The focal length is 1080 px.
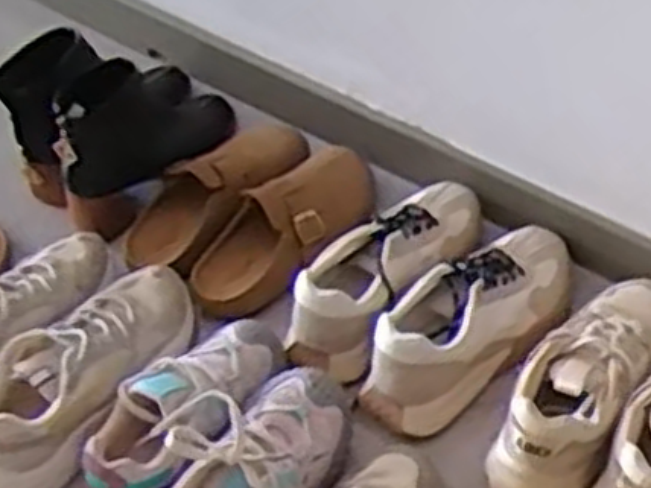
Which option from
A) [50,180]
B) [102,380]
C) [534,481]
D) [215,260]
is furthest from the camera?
[50,180]

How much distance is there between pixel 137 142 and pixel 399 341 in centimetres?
38.3

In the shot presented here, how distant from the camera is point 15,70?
1.142m

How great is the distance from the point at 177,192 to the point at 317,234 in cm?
16.6

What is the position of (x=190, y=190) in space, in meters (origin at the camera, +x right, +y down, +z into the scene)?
(-0.140, -0.055, 1.137)

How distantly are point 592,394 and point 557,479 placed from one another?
75 mm

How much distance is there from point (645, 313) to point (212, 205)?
443 millimetres

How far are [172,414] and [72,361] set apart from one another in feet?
0.380

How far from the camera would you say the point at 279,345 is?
99.7 centimetres

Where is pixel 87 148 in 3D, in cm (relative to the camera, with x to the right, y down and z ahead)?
(-24.5, -9.9, 112.7)

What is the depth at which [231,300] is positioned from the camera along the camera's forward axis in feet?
3.565

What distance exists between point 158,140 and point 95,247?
130 millimetres

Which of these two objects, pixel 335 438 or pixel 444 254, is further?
pixel 444 254

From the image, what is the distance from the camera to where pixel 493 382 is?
3.215 ft

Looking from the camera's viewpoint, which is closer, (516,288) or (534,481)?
(534,481)

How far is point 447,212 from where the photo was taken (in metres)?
1.055

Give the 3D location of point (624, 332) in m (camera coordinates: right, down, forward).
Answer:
(0.258, 0.076, 0.923)

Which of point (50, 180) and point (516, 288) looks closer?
point (516, 288)

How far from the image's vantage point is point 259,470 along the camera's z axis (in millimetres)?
855

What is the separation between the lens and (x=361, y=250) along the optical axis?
1020 millimetres

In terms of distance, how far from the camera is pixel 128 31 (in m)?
1.417

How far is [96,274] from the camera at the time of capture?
3.611 feet

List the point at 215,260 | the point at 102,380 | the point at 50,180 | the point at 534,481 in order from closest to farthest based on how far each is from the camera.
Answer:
the point at 534,481 → the point at 102,380 → the point at 215,260 → the point at 50,180
